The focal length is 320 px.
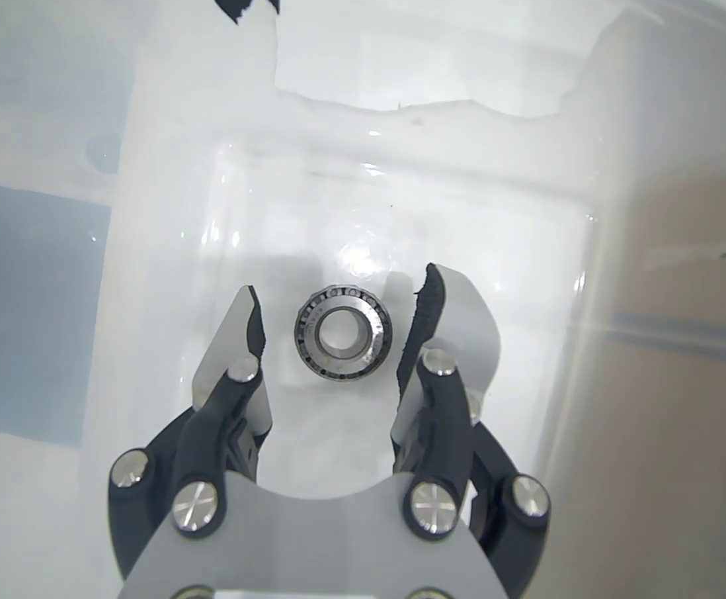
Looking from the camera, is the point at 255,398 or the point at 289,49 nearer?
the point at 255,398

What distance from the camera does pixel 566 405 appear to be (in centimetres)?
14.7

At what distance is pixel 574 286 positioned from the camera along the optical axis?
14.7cm

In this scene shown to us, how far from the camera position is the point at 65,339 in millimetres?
124

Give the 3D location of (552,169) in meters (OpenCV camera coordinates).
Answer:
(0.083, -0.057, 0.141)

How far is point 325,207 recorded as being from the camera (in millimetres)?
133

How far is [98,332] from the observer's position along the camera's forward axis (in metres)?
0.12

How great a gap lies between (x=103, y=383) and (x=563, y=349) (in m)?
0.21

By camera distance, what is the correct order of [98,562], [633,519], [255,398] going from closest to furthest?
[255,398]
[633,519]
[98,562]

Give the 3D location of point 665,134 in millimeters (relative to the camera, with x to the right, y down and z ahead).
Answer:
(141, -77, 145)

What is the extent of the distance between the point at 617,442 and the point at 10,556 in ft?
0.95

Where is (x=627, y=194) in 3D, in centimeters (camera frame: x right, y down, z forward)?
(11.4, -4.5, 13.8)

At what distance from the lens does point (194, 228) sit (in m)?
0.13

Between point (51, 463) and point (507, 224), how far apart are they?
9.31 inches

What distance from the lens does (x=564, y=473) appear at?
0.14 metres

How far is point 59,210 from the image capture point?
4.75 inches

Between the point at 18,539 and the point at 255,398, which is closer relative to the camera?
the point at 255,398

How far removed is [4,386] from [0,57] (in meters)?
0.16

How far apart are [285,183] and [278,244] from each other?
0.086ft

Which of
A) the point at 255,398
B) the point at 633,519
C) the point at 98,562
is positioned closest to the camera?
the point at 255,398

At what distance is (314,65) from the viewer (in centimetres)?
12.8

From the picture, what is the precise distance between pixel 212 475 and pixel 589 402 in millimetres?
148
